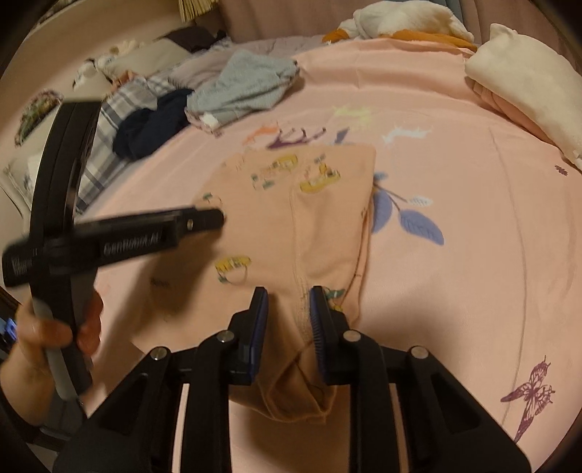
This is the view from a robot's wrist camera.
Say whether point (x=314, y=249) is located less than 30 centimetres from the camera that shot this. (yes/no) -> yes
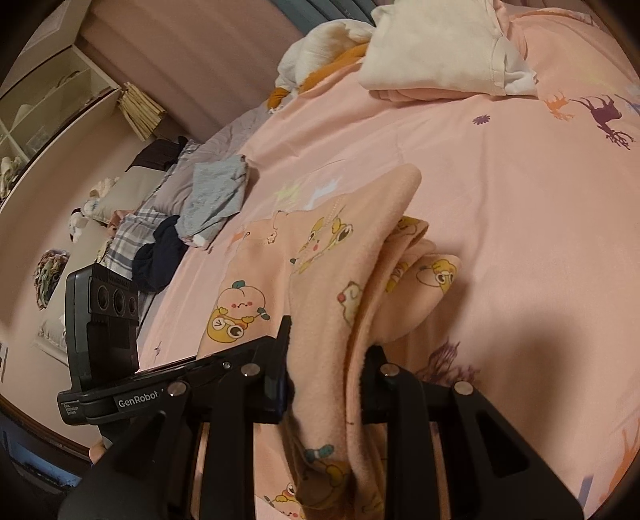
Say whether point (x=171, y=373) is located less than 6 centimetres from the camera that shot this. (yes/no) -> no
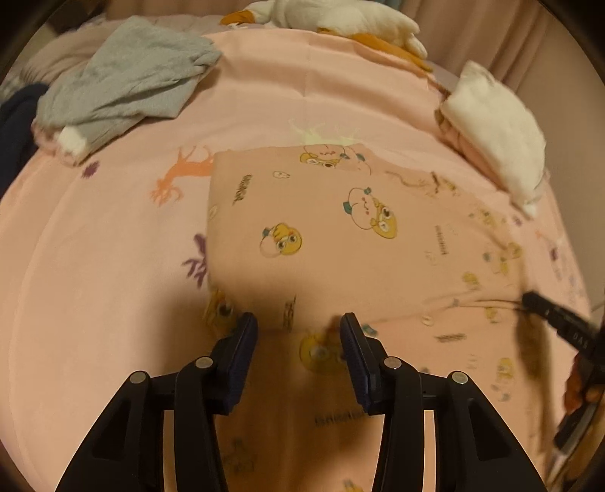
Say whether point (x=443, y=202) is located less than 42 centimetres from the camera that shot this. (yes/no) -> yes
